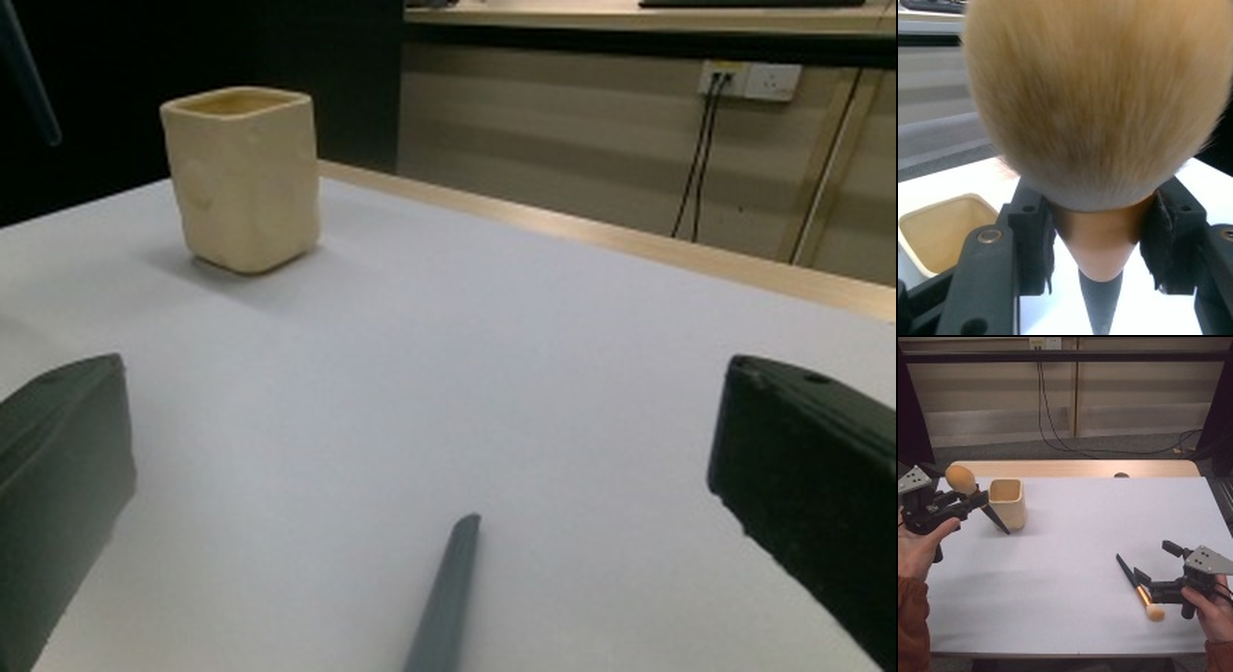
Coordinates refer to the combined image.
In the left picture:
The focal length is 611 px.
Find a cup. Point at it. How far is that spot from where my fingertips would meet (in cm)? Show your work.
Where the fingertips would meet: pixel (413, 370), depth: about 11.2 cm
Cup: pixel (241, 177), depth: about 38.2 cm
Forward = object depth - fingertip depth = 38.2 - 11.2 = 27.0 cm
Right of the fingertips: about -8.6 cm
Down from the fingertips: about -10.5 cm
Distance = sqrt(forward^2 + right^2 + down^2) = sqrt(27.0^2 + (-8.6)^2 + (-10.5)^2) = 30.2 cm
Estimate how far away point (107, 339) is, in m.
0.357
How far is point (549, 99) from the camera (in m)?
1.450
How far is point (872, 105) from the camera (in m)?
1.126
